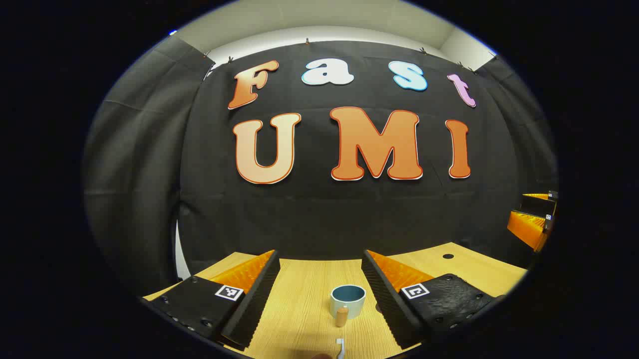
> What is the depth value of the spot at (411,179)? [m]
about 0.612 m
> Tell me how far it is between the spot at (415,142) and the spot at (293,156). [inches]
about 21.2 in
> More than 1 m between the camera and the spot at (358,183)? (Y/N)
N
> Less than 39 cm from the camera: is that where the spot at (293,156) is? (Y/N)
N
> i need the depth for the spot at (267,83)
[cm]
about 64.1 cm
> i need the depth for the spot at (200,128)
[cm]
about 64.8 cm
